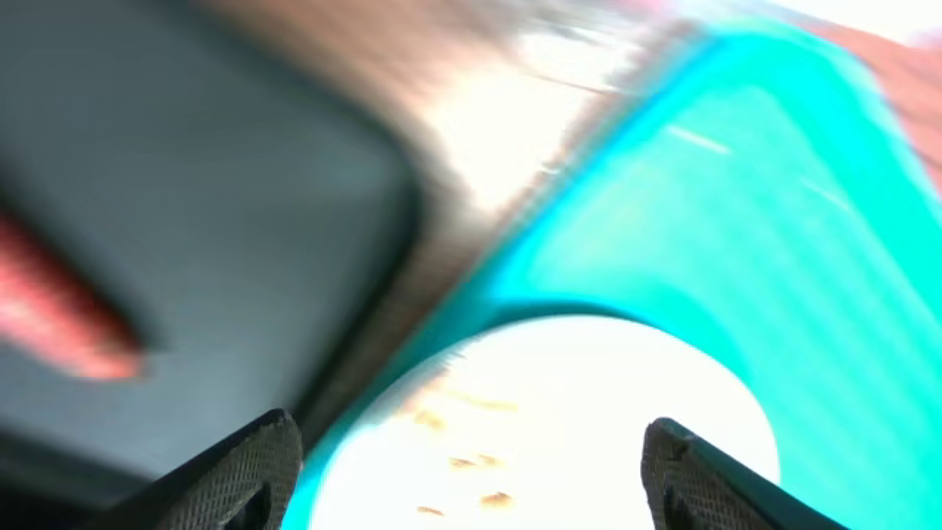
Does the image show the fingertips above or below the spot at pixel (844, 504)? Above
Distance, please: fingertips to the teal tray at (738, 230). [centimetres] Approx. 15 centimetres
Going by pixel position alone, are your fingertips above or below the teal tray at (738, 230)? Below
